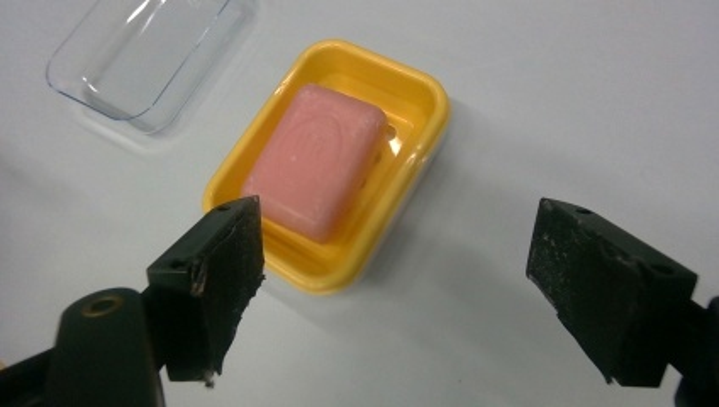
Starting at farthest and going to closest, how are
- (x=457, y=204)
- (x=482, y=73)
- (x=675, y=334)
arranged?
(x=482, y=73) → (x=457, y=204) → (x=675, y=334)

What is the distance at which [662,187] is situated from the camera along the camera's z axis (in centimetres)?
19.9

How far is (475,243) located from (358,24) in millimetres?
170

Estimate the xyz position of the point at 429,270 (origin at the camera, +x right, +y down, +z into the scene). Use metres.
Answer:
(0.039, 0.036, 0.202)

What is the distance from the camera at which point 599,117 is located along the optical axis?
0.215 meters

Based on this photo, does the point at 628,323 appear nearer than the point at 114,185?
Yes

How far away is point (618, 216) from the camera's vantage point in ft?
0.649

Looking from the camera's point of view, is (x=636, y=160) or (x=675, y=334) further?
(x=636, y=160)

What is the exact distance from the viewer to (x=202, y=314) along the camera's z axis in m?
0.068

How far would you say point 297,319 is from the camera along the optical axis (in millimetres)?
203

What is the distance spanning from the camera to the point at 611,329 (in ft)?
0.235

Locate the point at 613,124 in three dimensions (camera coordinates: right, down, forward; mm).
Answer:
(149, -47, 213)

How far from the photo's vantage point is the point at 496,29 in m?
0.242

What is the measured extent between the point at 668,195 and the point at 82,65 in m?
0.401

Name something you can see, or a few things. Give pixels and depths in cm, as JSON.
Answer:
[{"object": "soap", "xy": [314, 161], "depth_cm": 18.5}, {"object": "lid", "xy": [144, 60], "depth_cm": 27.3}]

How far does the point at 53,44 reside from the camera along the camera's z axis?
29.1 cm

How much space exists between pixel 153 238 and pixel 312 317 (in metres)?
0.114

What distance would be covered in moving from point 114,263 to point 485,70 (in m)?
0.264
